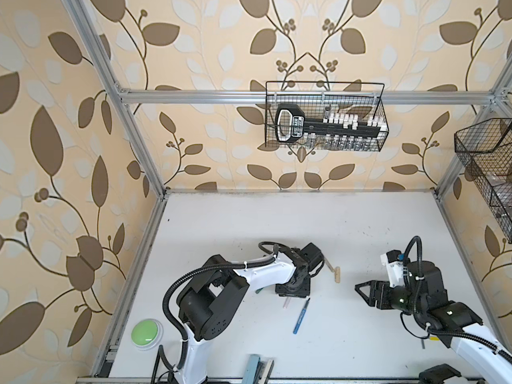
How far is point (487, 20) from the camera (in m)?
0.78
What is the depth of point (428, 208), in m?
1.17
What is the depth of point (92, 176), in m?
0.84
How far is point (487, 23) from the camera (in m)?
0.79
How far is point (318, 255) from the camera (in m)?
0.79
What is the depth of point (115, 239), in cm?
95.2
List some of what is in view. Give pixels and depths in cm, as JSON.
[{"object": "black socket tool set", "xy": [333, 131], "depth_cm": 85.8}]
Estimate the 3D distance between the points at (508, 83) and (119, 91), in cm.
118.3
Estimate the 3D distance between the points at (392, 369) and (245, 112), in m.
0.90
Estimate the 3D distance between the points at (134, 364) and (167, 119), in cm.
77.4
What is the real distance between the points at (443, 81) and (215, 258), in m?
0.88
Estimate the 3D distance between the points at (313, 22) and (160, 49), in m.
0.44
